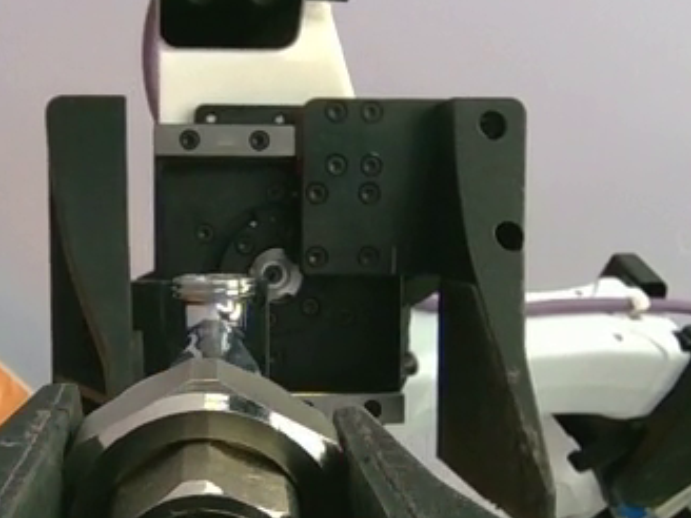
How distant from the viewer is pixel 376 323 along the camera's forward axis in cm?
27.7

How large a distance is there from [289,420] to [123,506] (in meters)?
0.025

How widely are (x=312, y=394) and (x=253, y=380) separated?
0.141 metres

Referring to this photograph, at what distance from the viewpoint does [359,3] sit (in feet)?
2.490

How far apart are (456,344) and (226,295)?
0.296 ft

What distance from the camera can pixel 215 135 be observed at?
0.259 m

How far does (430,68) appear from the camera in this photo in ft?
2.552

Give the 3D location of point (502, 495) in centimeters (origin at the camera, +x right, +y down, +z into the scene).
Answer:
(3.5, 5.5, 21.5)

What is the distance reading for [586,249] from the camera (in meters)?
0.832

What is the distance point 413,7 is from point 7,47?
34.3cm

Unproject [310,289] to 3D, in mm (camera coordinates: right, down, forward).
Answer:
(-11, 9, 272)

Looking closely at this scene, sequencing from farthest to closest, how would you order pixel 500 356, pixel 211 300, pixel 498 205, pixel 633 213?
pixel 633 213 > pixel 498 205 > pixel 500 356 > pixel 211 300

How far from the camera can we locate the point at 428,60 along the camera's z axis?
775 mm

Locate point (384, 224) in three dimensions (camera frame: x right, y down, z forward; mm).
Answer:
(10, -10, 264)

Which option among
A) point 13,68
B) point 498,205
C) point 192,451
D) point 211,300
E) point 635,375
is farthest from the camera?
point 13,68

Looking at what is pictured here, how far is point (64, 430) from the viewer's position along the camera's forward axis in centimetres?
12.0

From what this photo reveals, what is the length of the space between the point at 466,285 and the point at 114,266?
0.090 m

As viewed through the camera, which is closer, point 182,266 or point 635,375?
point 182,266

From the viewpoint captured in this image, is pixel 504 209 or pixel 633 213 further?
pixel 633 213

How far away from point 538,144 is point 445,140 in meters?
0.561

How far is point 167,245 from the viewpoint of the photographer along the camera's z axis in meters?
0.265

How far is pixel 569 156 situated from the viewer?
80.7 centimetres

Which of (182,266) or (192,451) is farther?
(182,266)
